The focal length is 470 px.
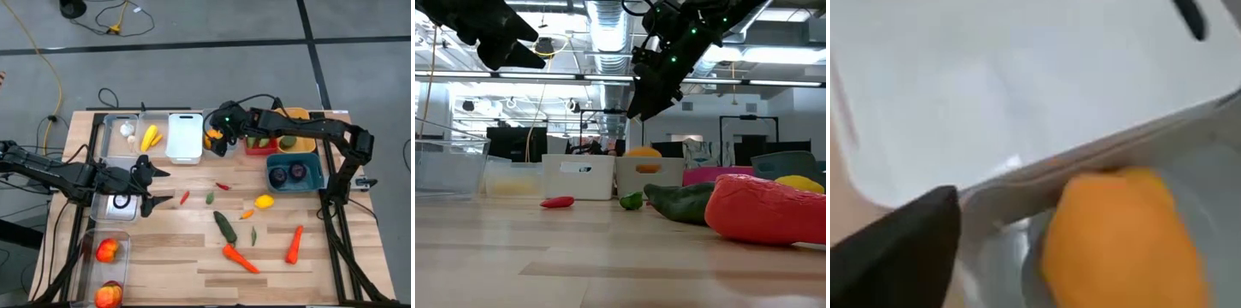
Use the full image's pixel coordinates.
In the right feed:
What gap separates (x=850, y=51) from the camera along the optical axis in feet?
0.85

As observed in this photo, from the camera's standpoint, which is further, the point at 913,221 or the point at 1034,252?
the point at 1034,252

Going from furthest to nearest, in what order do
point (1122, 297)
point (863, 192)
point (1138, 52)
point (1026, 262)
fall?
point (1138, 52) → point (1026, 262) → point (1122, 297) → point (863, 192)

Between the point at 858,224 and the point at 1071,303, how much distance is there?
127mm

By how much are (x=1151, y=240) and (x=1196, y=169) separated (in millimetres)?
86

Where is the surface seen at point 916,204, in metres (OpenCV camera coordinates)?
(-0.024, 0.010, 0.097)

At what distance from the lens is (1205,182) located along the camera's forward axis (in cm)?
28.9

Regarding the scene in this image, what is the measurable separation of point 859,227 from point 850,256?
20.7 cm

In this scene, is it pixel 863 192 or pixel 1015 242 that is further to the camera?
pixel 1015 242

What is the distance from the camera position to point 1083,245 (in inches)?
8.82

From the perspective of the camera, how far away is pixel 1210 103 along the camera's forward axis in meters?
0.23

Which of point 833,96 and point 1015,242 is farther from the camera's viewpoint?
point 1015,242

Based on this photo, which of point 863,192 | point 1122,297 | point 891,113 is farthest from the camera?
point 891,113

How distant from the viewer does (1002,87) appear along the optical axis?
30.0cm

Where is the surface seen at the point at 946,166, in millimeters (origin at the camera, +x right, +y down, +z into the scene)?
(-51, 7, 279)

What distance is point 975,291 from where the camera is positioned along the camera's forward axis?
259mm

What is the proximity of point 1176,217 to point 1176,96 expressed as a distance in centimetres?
9.0

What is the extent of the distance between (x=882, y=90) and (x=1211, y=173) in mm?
209

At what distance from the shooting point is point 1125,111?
0.984 ft

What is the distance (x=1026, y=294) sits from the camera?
26.0cm

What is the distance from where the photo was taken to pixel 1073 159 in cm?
21.7

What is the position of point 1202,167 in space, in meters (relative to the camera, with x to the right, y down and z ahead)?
(0.104, 0.009, 0.291)

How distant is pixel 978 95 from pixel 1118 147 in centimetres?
10.7
